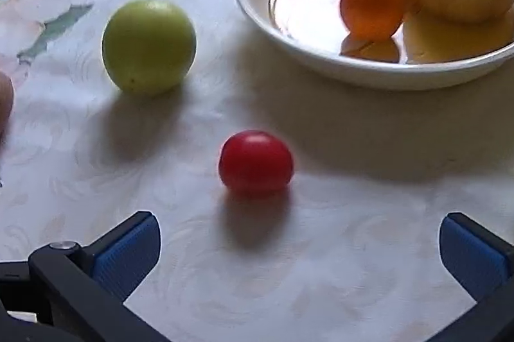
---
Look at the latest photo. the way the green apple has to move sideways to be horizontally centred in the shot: right.
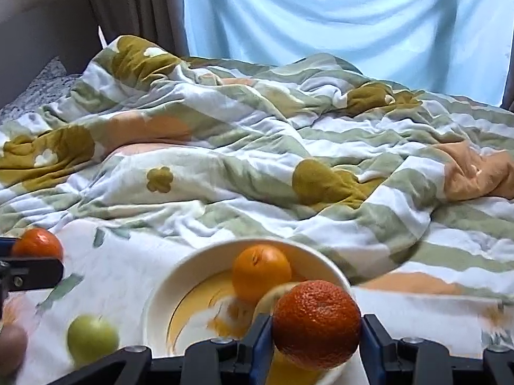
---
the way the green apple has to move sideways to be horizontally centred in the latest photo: right.
